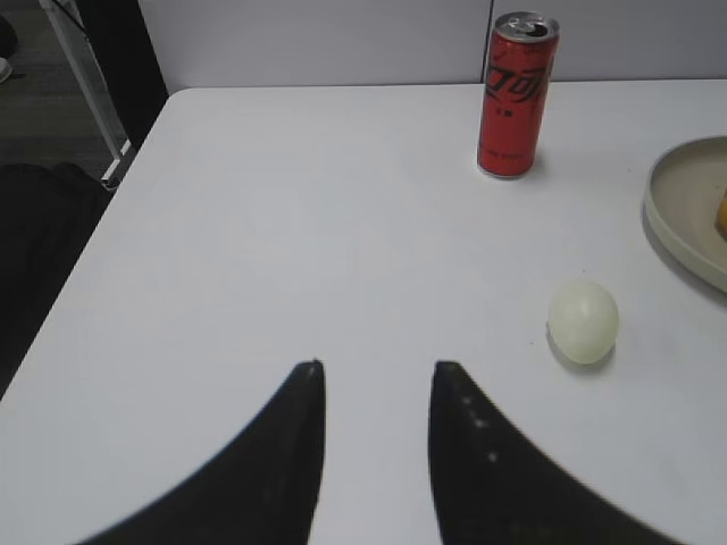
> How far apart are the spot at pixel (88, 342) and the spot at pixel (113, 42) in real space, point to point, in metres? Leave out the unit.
0.425
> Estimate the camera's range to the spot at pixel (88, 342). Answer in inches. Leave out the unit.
16.8
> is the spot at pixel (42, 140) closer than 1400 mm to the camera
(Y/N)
N.
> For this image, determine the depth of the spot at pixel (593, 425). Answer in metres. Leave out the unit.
0.347
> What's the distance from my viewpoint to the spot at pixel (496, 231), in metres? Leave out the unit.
0.471
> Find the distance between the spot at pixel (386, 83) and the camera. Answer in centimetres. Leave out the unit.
66.1
